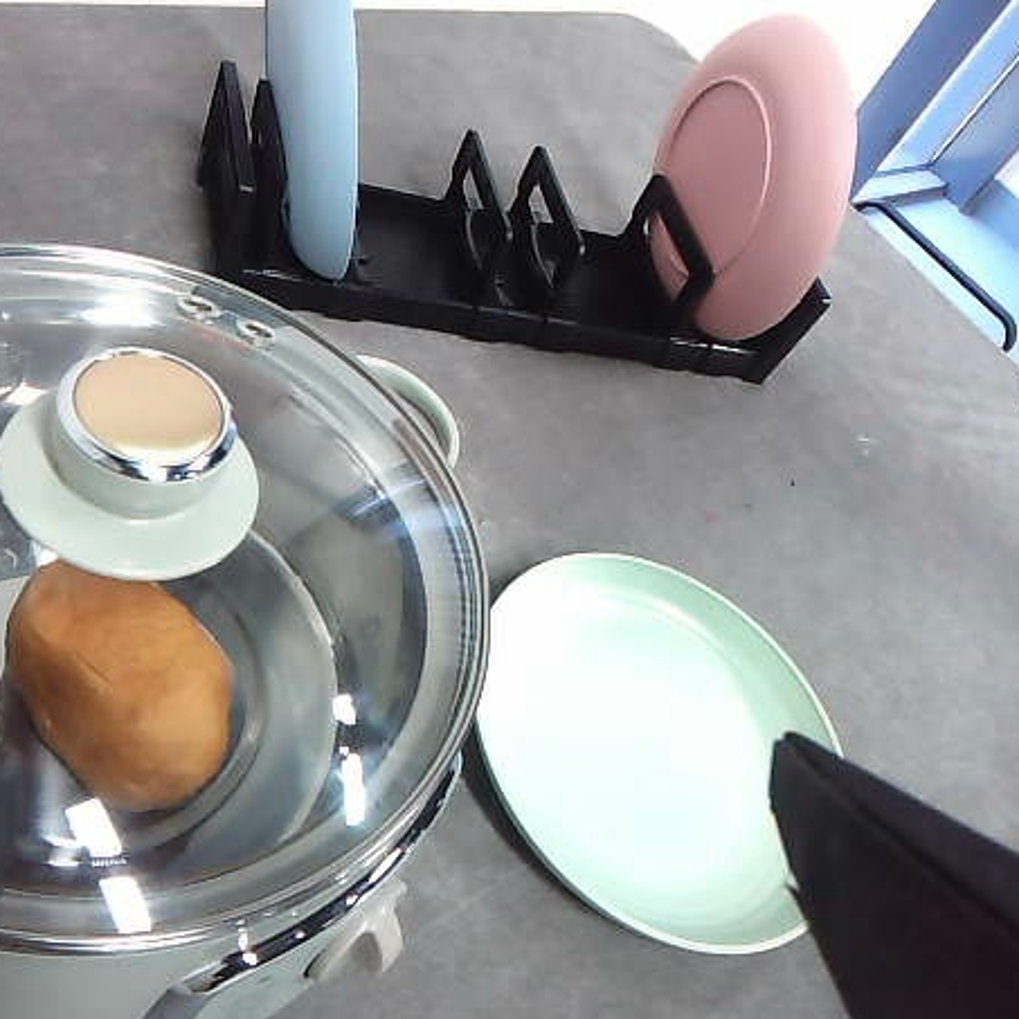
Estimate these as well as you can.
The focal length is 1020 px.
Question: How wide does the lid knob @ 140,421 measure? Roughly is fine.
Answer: 0.06 m

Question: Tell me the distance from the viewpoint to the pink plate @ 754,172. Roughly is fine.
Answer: 0.63 m

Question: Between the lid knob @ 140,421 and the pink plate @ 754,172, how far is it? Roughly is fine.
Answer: 0.50 m

